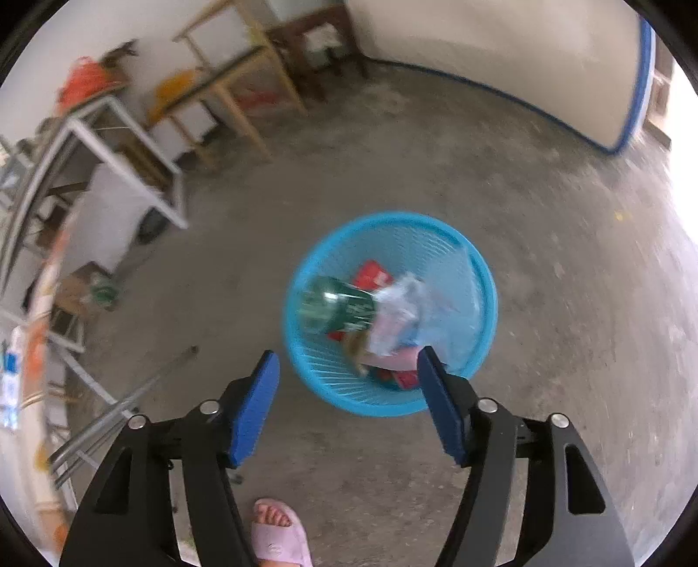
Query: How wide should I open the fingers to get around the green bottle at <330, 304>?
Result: About 2.4 inches.
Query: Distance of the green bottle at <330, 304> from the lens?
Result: Approximately 11.7 inches.
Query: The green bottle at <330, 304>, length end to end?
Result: Roughly 3.6 inches at its longest.
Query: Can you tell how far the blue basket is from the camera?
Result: 14.2 inches, roughly.
